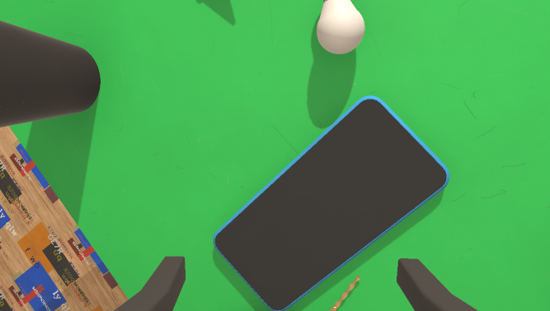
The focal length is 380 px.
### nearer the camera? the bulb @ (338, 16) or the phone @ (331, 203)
the bulb

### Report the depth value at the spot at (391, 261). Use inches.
10 inches

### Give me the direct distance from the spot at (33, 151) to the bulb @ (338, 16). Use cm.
26 centimeters

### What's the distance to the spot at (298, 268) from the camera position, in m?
0.25 meters

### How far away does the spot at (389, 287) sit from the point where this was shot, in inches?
10 inches

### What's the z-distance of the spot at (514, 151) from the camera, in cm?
22 centimeters

